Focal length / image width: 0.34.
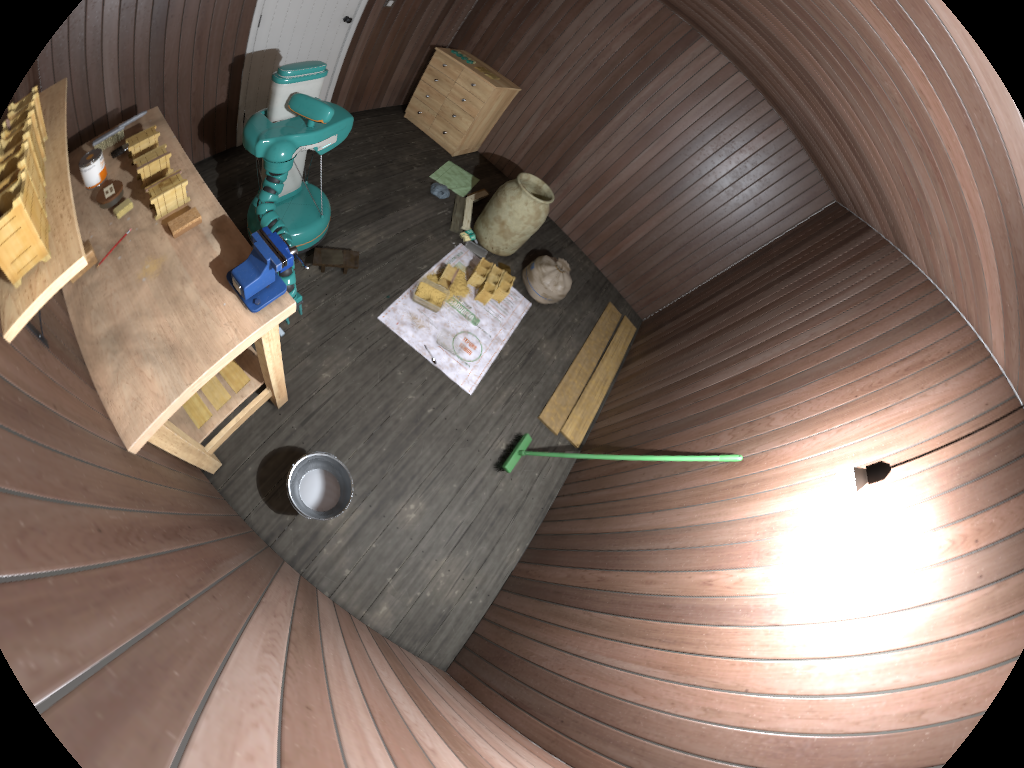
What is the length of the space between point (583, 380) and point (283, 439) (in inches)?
80.52

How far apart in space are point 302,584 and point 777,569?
1.698 meters

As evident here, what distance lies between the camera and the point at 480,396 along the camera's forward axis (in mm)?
2086

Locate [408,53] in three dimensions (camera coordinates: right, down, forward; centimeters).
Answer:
(-96.9, -309.3, 209.6)

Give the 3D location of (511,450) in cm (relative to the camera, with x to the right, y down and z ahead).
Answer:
(-0.3, 38.5, 198.7)

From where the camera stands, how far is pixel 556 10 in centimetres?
171.6

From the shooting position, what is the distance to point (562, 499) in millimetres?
2029

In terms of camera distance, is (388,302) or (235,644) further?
(388,302)

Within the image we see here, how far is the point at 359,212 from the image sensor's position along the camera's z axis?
206.0cm

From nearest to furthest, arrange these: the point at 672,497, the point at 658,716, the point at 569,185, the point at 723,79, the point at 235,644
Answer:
the point at 235,644 < the point at 658,716 < the point at 672,497 < the point at 723,79 < the point at 569,185

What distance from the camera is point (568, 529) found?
5.677ft

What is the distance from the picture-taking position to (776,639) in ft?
1.760

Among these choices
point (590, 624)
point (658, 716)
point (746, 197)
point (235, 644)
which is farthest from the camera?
point (746, 197)

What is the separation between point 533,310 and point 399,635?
2313 mm

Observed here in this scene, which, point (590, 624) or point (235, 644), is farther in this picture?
point (590, 624)

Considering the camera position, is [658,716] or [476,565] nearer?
[658,716]

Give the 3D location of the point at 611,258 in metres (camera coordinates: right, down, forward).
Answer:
(0.991, -1.250, 3.213)

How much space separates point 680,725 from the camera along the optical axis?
518 mm

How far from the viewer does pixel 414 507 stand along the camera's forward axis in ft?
5.374

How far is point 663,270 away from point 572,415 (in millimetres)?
1769

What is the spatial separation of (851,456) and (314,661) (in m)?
1.567

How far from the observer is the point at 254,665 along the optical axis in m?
0.298

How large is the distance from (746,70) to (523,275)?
244.1cm
